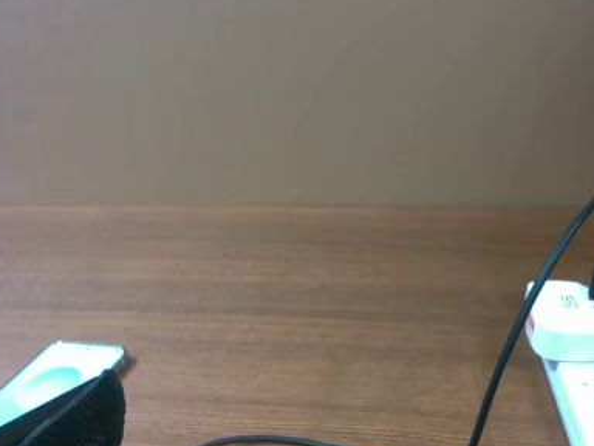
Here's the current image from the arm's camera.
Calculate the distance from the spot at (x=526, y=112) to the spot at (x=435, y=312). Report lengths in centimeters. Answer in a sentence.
The distance of the spot at (x=526, y=112) from the spot at (x=435, y=312) is about 28.2 cm.
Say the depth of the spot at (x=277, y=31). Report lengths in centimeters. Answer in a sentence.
Looking through the camera, the spot at (x=277, y=31) is about 56.6 cm away.
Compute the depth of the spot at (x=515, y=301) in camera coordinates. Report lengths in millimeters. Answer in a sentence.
Measured from the camera, the spot at (x=515, y=301) is 425 mm away.
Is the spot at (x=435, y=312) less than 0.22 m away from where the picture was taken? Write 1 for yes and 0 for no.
0
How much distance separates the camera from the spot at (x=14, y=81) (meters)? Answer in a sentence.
Seen from the camera, the spot at (x=14, y=81) lies at a depth of 0.653 m.
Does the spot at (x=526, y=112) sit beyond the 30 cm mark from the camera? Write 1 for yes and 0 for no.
1
